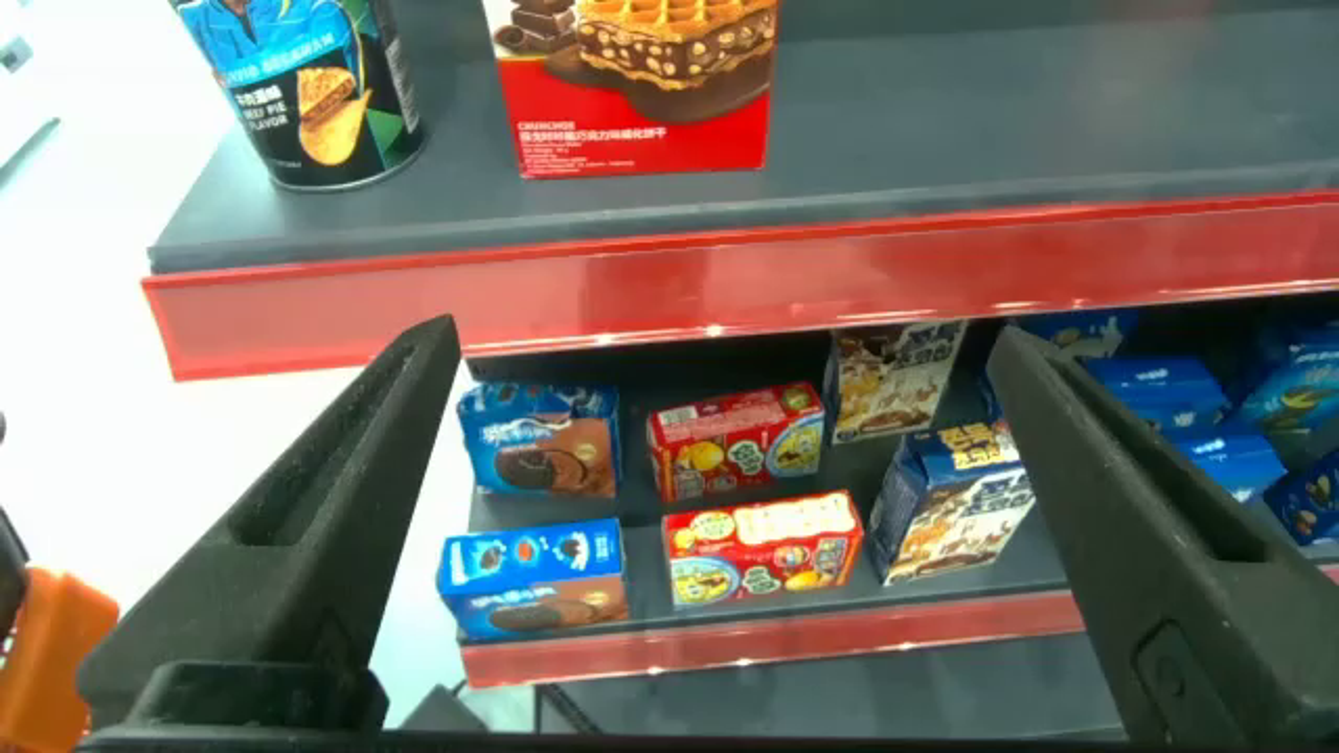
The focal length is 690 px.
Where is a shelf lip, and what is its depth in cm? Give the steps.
Location: (756, 281)
Endpoints: (739, 230), (747, 332)
Apparent size = √((747 - 739)² + (332 - 230)²) = 102 px
True size ≈ 3.9 cm
Depth = focal length × true size / apparent size = 690 × 3.9 / 102 = 26.4 cm
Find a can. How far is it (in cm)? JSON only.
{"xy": [304, 55], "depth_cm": 22.5}
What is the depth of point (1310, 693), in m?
0.07
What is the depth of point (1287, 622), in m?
0.07
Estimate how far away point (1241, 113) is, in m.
0.29
